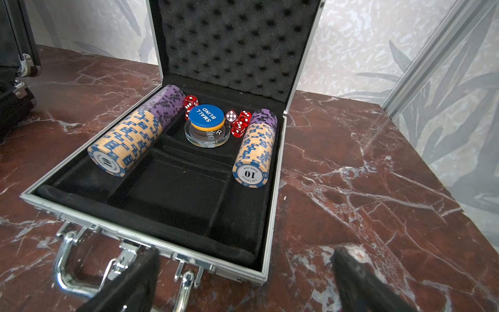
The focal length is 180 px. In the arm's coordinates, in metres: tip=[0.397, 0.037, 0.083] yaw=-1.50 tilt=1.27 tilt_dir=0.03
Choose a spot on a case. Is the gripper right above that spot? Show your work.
Case: at (232, 48)
Where the gripper would land: (233, 290)
Gap right in the picture ≈ -0.020 m
Gap up in the picture ≈ 0.235 m
Picture right, in the arm's axes = (cos(yaw), sin(yaw)) = (cos(-1.50), sin(-1.50)) = (0.071, -0.997)
Picture up, in the arm's axes = (-sin(yaw), cos(yaw)) = (0.997, 0.071)
Move = gap right × picture right + gap up × picture up = -0.020 × (0.071, -0.997) + 0.235 × (0.997, 0.071) = (0.233, 0.037) m
New position = tip + move = (0.397, 0.037) + (0.233, 0.037) = (0.630, 0.074) m
Distance to move = √(0.233² + 0.037²) = 0.236 m
Lined up (within 0.02 m)? 0.236 ≥ 0.02, so no
